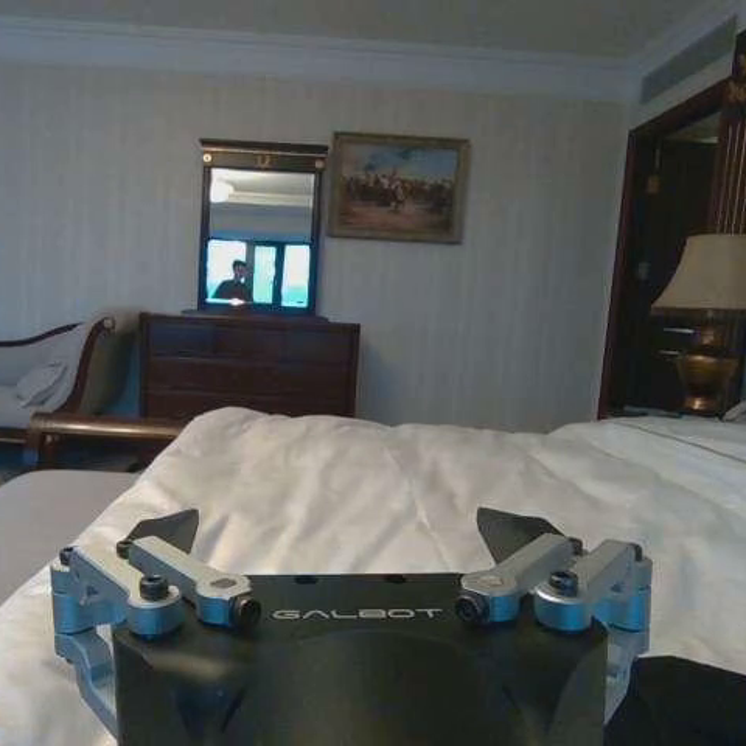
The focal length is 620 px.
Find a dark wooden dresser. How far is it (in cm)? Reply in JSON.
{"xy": [266, 364], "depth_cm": 322.3}
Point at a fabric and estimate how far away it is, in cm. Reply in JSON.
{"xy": [308, 493], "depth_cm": 101.0}
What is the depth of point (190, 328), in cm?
319.5
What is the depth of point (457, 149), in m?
3.61
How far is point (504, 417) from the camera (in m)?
3.79
